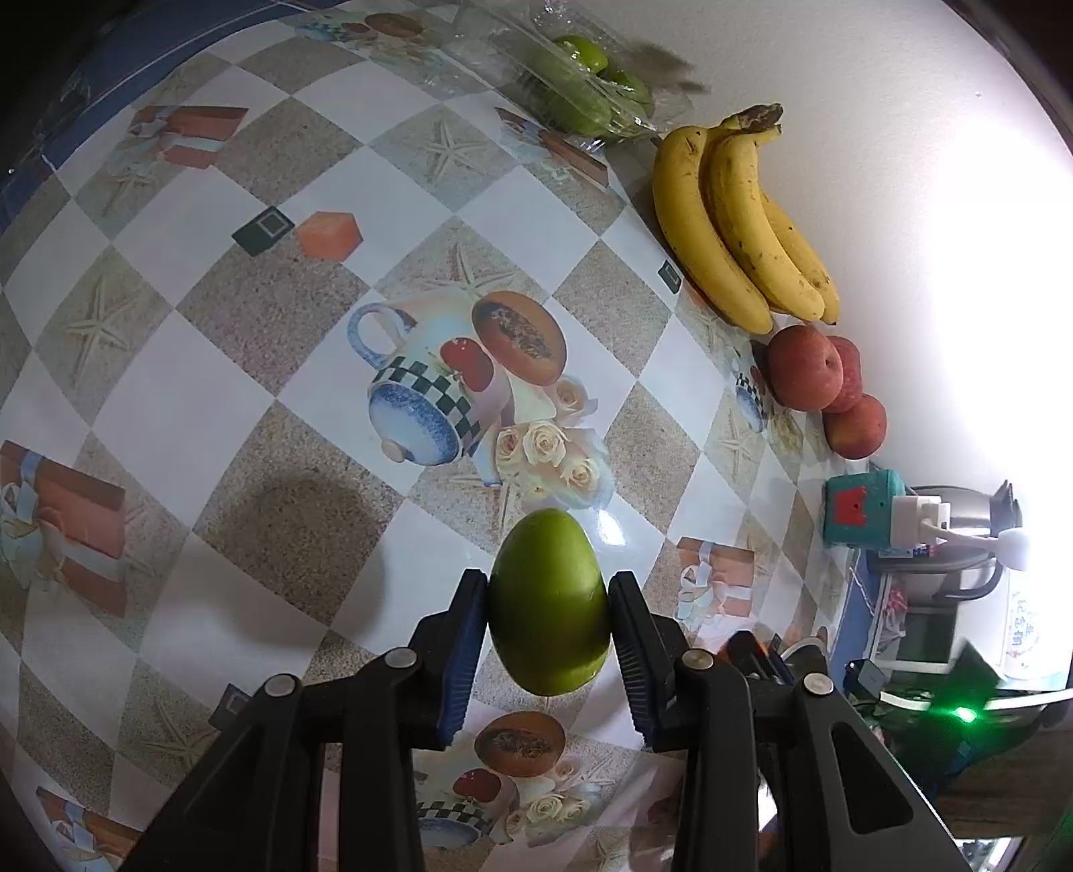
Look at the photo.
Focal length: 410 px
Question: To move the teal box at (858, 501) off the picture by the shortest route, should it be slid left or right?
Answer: right

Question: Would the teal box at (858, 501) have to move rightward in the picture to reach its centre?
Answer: no

